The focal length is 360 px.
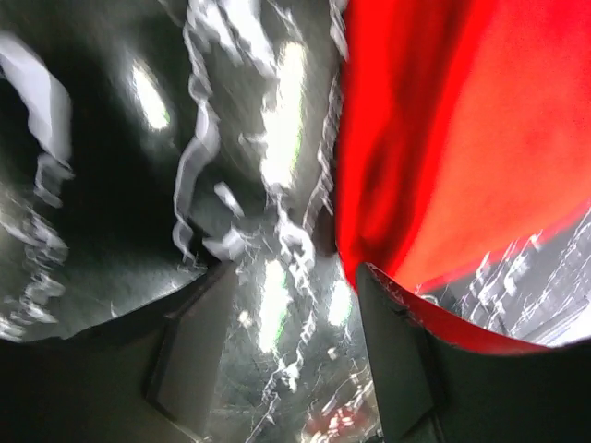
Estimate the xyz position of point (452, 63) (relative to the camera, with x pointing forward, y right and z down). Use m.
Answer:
(0.137, 0.060, -0.062)

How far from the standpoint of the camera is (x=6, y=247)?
10.4 cm

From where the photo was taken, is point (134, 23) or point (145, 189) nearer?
point (134, 23)

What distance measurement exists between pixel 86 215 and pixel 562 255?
0.472 m

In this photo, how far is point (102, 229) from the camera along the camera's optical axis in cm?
11.6

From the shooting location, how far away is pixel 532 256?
351 mm

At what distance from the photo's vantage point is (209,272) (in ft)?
0.416

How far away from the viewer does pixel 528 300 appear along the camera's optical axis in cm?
42.9

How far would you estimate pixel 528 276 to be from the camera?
379mm

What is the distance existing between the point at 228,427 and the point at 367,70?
214 mm

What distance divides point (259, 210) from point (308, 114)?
42mm

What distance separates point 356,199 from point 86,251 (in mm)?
107

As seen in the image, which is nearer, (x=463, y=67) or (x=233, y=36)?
(x=233, y=36)

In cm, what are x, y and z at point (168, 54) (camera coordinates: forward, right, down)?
(10.0, -3.6, -4.8)

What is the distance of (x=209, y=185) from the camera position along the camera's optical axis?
0.128 meters

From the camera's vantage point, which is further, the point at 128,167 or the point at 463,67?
the point at 463,67

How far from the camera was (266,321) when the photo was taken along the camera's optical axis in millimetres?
185
